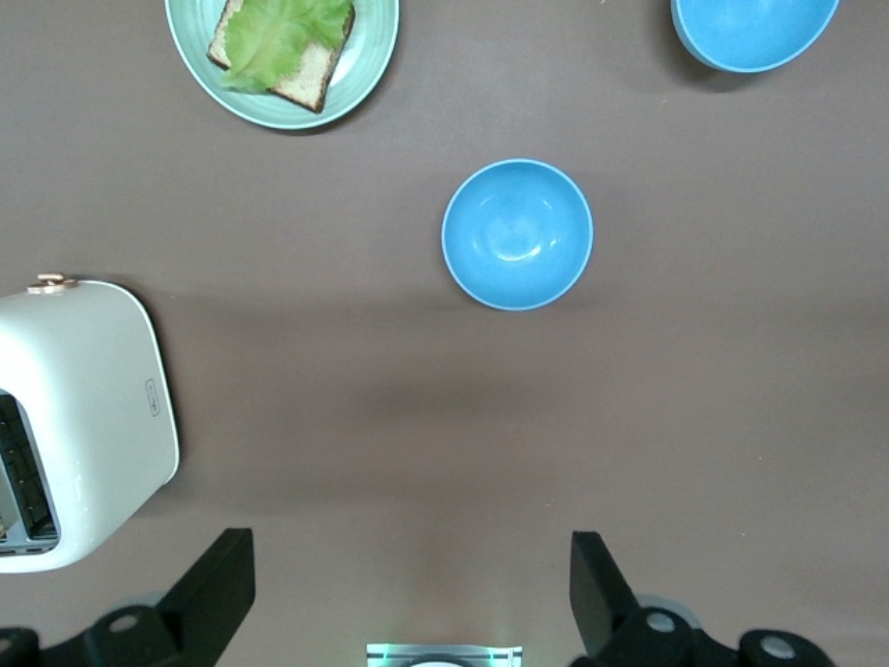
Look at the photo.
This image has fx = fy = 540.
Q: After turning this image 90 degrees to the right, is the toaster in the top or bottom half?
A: Top
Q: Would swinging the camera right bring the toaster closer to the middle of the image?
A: No
